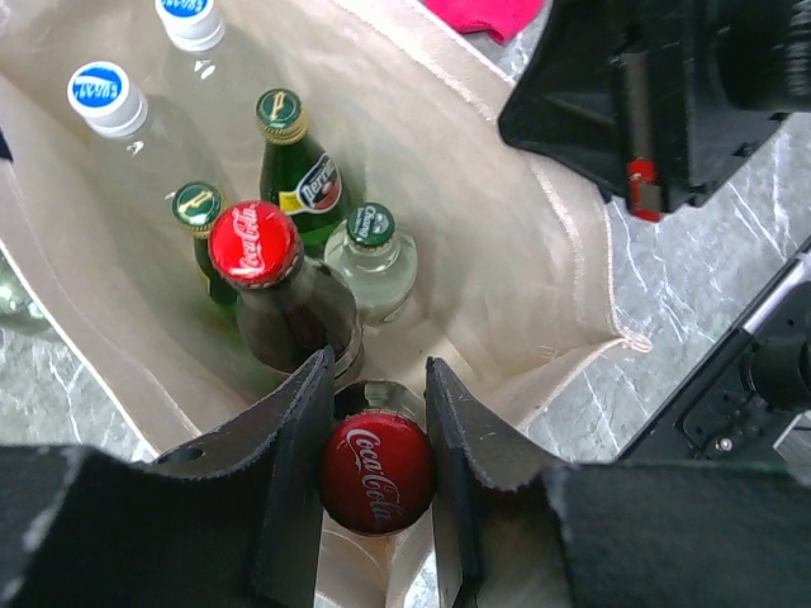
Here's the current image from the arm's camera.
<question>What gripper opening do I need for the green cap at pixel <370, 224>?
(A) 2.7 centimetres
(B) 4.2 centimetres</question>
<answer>(A)</answer>
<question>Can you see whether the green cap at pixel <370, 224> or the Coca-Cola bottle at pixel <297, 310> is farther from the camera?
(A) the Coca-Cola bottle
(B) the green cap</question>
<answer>(B)</answer>
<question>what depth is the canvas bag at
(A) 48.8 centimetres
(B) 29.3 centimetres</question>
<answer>(B)</answer>
